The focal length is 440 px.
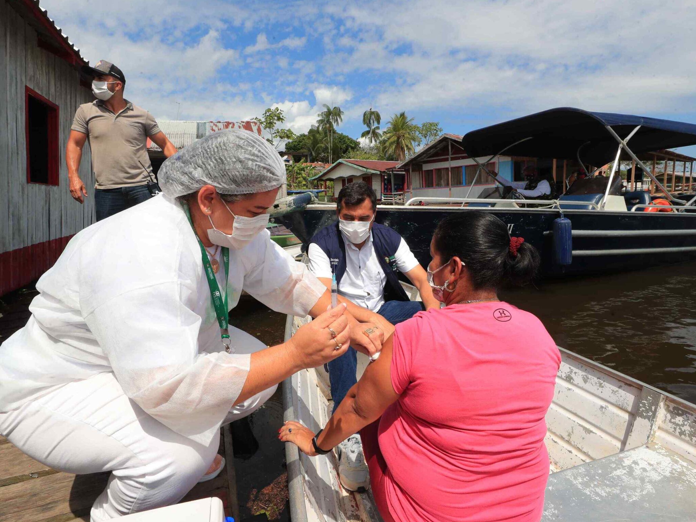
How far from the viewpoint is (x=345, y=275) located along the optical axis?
3256 mm

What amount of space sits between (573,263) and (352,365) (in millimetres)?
6885

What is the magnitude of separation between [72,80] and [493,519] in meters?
8.47

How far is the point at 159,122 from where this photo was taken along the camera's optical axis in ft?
39.4

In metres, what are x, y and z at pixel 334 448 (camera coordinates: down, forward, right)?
(0.96, 2.27, -0.07)

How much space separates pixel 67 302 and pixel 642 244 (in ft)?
32.7

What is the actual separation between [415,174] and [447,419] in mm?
21703

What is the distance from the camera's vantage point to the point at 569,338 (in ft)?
19.4

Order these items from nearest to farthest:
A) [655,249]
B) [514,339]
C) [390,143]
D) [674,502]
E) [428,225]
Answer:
[514,339]
[674,502]
[428,225]
[655,249]
[390,143]

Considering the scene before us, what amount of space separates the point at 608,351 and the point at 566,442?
3258 mm

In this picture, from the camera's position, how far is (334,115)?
5214 cm

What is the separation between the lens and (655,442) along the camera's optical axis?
7.29ft

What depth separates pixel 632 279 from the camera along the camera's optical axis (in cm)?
909

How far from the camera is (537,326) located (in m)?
1.41

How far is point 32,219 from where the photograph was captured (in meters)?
5.50

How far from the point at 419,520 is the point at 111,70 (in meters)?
3.69

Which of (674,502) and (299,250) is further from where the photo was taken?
(299,250)

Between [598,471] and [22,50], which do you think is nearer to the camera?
[598,471]

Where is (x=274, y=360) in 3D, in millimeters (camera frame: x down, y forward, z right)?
(320, 1415, -239)

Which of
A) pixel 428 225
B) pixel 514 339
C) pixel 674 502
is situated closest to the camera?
pixel 514 339

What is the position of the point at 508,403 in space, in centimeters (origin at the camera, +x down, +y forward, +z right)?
(42, 130, 47)

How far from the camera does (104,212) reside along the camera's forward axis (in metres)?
3.70

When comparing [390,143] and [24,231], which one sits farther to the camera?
[390,143]
